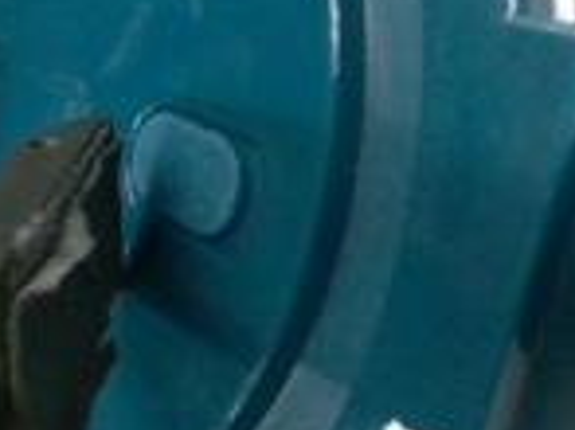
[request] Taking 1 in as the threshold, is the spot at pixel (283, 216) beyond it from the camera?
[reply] Yes
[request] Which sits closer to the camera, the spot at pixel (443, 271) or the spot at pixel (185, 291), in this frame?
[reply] The spot at pixel (443, 271) is nearer the lens.
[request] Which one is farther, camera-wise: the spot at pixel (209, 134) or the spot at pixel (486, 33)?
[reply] The spot at pixel (209, 134).
